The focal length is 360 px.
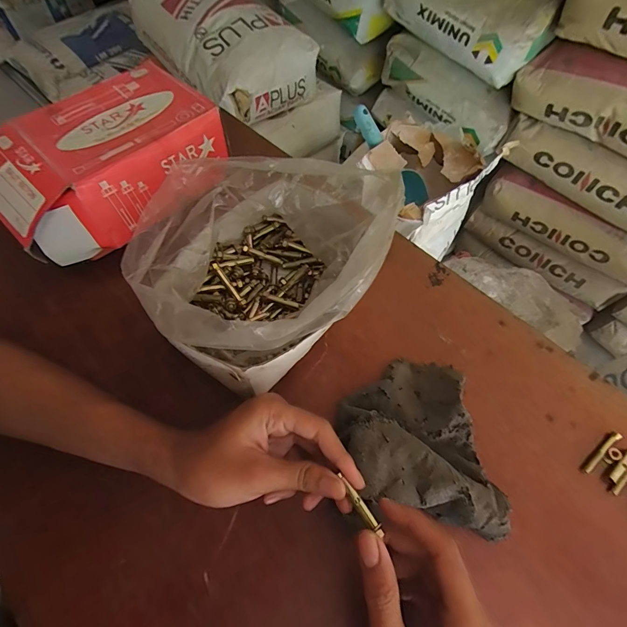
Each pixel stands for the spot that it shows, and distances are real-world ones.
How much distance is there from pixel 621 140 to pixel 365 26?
2.034 ft

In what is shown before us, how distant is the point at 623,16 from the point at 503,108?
228mm

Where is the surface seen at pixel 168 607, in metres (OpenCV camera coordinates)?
(-0.108, 0.220, 0.270)

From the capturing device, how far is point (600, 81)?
0.641 metres

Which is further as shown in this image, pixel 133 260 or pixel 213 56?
pixel 213 56

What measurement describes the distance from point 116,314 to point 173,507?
200 millimetres

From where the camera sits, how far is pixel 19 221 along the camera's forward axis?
340 mm

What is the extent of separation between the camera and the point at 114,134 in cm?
38.1

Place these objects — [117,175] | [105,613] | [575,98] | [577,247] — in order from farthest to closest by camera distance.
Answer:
[577,247]
[575,98]
[117,175]
[105,613]

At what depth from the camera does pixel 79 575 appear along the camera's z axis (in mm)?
280

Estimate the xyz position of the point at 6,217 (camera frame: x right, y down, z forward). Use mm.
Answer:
(-296, -92, 348)

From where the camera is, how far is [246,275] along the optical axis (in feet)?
1.254

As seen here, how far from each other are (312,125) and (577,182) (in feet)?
1.969

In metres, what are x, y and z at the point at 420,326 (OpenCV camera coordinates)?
(0.111, 0.014, 0.376)

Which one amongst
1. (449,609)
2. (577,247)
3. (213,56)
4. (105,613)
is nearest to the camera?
(449,609)

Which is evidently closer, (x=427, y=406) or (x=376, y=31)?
(x=427, y=406)

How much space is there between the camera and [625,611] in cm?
26.9

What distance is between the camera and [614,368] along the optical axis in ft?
2.141

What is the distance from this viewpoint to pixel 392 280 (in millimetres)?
400

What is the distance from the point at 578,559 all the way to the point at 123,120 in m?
0.582

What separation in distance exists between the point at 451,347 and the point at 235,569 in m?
0.274

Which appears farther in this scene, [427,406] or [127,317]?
[127,317]

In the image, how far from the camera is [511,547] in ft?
0.948
